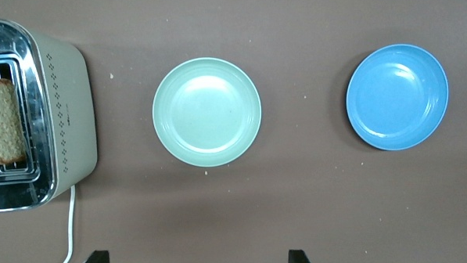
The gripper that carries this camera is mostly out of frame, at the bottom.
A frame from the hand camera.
How far ahead along the tool axis is the mint plate @ x=206, y=112 from the TCP, in m?
=> About 0.416 m.
wrist view, fingers at the mint plate @ x=206, y=112, up or down?
=> That's a move up.
